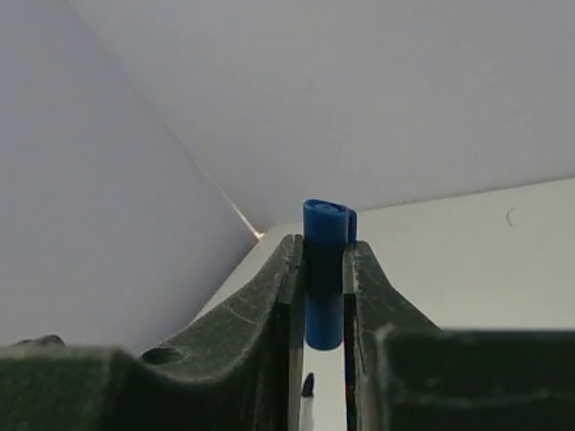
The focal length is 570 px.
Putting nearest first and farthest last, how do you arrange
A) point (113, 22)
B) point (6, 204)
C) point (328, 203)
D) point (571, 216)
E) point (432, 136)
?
point (328, 203)
point (571, 216)
point (432, 136)
point (6, 204)
point (113, 22)

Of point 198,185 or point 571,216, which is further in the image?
point 198,185

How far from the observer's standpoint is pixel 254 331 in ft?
0.286

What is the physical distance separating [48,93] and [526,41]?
664mm

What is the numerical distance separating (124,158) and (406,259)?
19.10 inches

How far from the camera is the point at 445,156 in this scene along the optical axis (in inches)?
27.45

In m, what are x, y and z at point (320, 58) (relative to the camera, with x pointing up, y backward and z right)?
(0.195, -0.697, 0.041)

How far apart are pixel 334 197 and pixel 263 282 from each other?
76.4 cm

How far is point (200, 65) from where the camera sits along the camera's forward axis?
828 mm

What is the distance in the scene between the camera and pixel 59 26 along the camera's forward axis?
0.874 metres

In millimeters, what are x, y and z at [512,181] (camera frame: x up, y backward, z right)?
(41, -666, 274)

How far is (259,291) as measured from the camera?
10.7cm

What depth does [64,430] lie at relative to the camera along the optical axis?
0.035m

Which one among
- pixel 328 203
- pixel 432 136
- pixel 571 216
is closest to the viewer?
pixel 328 203

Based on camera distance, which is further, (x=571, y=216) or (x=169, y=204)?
(x=169, y=204)

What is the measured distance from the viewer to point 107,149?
35.59 inches

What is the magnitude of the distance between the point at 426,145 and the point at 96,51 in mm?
542

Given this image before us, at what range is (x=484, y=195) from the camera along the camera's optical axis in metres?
0.690

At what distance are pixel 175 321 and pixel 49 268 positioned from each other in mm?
213

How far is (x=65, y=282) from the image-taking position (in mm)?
846

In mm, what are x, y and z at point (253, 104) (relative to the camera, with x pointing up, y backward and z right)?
(160, -823, -48)

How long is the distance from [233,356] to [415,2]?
0.571 m
